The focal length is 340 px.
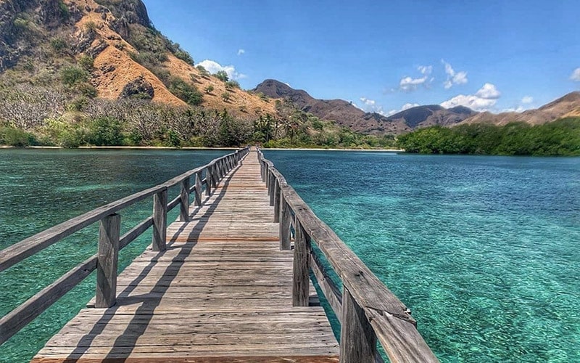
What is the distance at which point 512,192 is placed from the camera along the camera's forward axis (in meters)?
23.9

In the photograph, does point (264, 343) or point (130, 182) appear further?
point (130, 182)

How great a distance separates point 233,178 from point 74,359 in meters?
13.9

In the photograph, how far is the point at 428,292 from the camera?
24.3 feet

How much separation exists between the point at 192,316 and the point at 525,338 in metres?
5.67

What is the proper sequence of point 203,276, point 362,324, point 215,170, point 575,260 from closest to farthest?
1. point 362,324
2. point 203,276
3. point 575,260
4. point 215,170

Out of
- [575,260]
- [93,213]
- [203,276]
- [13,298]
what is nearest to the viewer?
[93,213]

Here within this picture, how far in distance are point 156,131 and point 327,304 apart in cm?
8123

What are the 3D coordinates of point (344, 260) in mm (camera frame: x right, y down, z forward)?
(337, 484, 2084)

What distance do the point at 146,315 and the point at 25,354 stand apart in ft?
8.34

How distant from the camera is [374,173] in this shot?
36094 mm

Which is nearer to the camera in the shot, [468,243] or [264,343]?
[264,343]

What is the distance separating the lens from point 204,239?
6410mm

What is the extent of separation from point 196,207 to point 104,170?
74.8 feet

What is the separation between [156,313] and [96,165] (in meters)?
34.5

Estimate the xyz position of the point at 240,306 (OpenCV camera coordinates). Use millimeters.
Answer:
(-531, 1336, 3621)

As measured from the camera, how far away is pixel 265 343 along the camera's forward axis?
2.92m

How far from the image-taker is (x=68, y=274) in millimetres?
2910

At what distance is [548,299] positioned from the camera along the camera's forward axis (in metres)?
7.38

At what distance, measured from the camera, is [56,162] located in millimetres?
35438

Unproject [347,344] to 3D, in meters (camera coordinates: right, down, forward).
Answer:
(0.31, 0.88, 1.84)

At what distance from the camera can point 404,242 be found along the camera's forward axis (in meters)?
11.2
